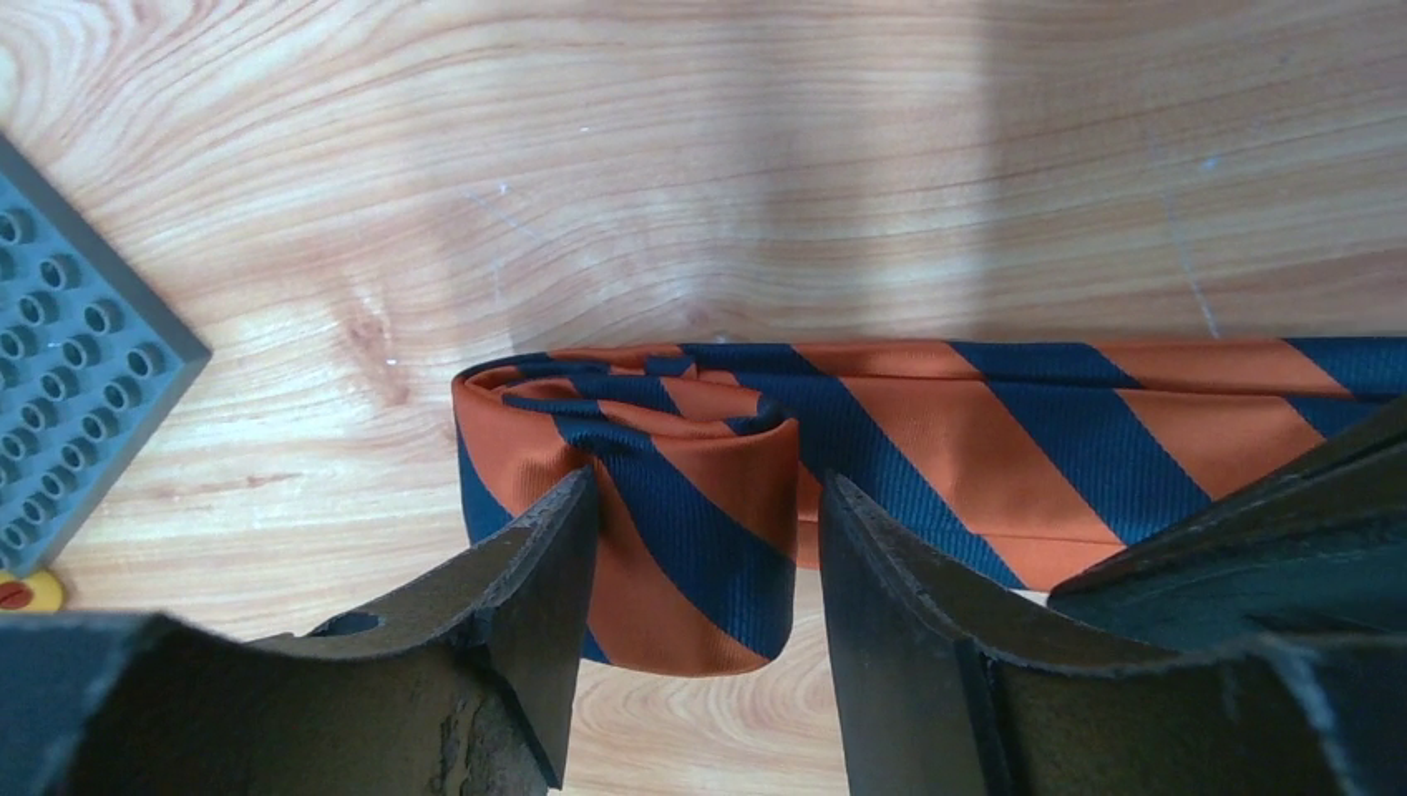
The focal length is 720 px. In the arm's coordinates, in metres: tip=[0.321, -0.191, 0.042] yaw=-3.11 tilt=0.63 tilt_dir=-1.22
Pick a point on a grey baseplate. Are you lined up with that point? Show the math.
Grey baseplate: at (67, 382)
Going straight down, the gripper lands at: (709, 487)
Gap right in the picture ≈ -0.196 m
Gap up in the picture ≈ 0.003 m
Picture right, in the arm's axes = (cos(yaw), sin(yaw)) = (cos(-3.11), sin(-3.11)) = (-1.000, -0.032)
Picture up, in the arm's axes = (-sin(yaw), cos(yaw)) = (0.032, -1.000)
Move = gap right × picture right + gap up × picture up = -0.196 × (-1.000, -0.032) + 0.003 × (0.032, -1.000) = (0.196, 0.003) m
Target = tip + move = (0.321, -0.191) + (0.196, 0.003) = (0.517, -0.188) m
Length of the move = √(0.196² + 0.003²) = 0.196 m
Lined up (within 0.02 m)? 0.196 ≥ 0.02, so no
